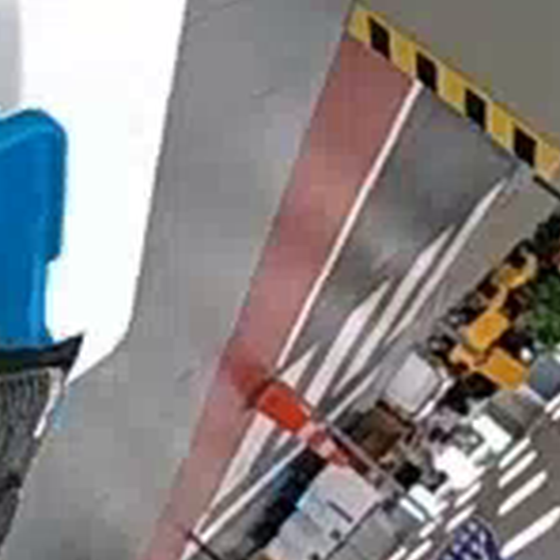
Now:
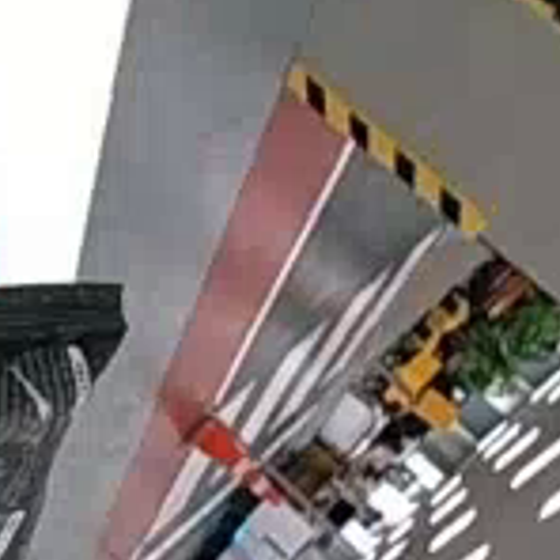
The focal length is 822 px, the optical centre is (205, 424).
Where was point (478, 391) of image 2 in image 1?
[547, 350]
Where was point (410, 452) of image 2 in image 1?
[476, 414]
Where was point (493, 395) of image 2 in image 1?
out of view
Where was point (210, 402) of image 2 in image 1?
[272, 366]
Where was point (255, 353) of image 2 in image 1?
[316, 316]
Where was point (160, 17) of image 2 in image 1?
out of view
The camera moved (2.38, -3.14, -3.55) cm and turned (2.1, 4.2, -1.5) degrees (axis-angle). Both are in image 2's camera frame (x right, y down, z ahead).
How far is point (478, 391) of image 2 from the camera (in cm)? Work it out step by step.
Match in image 1: (547, 350)
Lens distortion: small
With the camera's turn undone = (547, 350) rotated by (-2.1, -4.2, 1.5) degrees = (479, 390)
Shift in x = 479 − 478 = 1 px, too small to triangulate
Depth ≈ 1046.8 cm
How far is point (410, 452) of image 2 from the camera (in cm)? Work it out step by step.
Match in image 1: (476, 414)
Lens distortion: small
With the camera's turn undone = (476, 414) rotated by (-2.1, -4.2, 1.5) degrees = (411, 450)
Shift in y = 450 − 452 = -2 px, too small to triangulate
Depth ≈ 1025.1 cm
